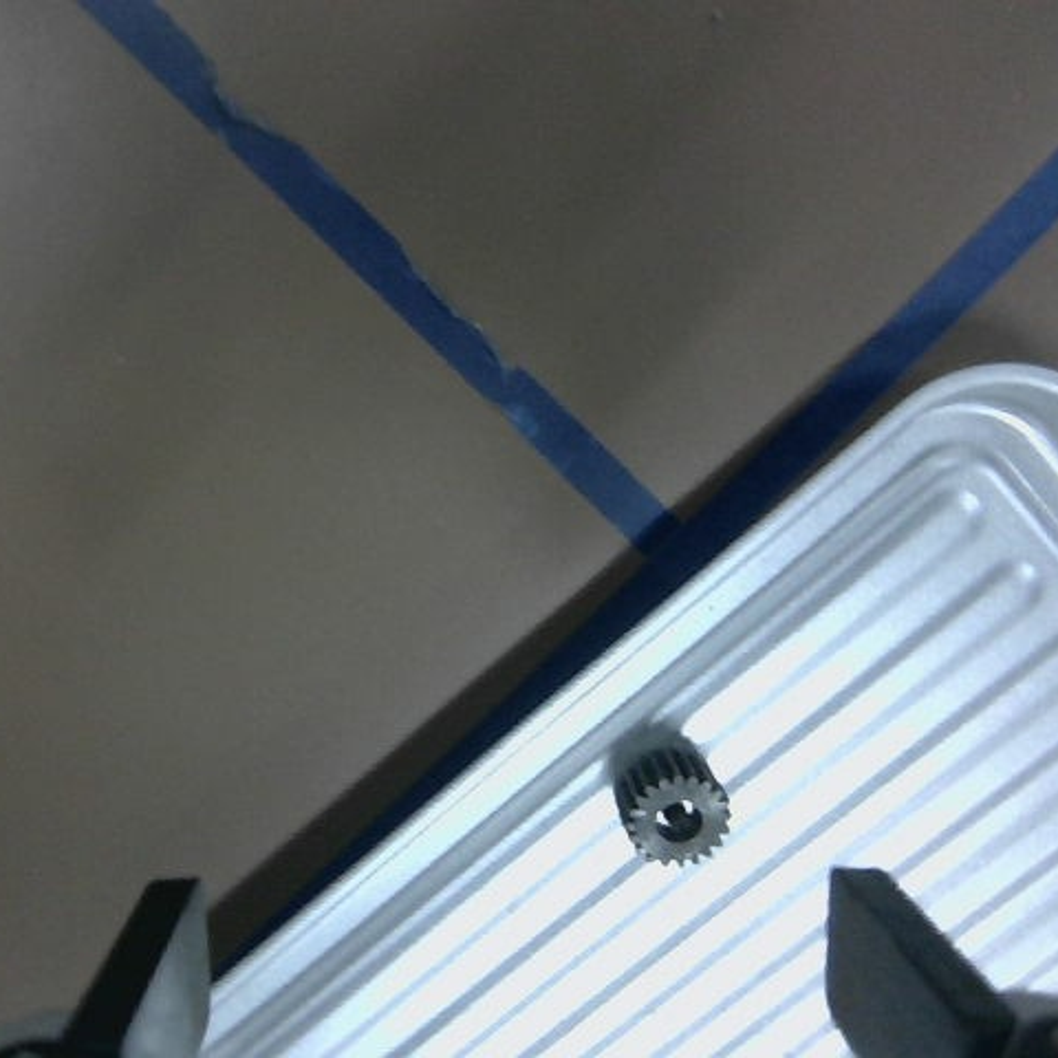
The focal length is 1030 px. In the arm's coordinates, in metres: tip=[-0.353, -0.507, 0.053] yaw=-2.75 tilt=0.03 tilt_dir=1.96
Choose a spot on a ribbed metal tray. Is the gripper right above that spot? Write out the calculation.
Ribbed metal tray: at (898, 671)
Where the gripper would land: (492, 776)
Error right in the picture ~ 0.084 m
Error up in the picture ~ 0.018 m
Picture right, in the arm's axes = (cos(yaw), sin(yaw)) = (cos(-2.75), sin(-2.75)) = (-0.924, -0.382)
Picture up, in the arm's axes = (-sin(yaw), cos(yaw)) = (0.382, -0.924)
Move = error right * picture right + error up * picture up = 0.084 * (-0.924, -0.382) + 0.018 * (0.382, -0.924) = (-0.071, -0.049) m
Goal = tip + move = (-0.353, -0.507) + (-0.071, -0.049) = (-0.424, -0.556) m
Distance to move = sqrt((-0.071)**2 + (-0.049)**2) = 0.086 m
Lined up (within 0.02 m)? 0.086 >= 0.02, so no
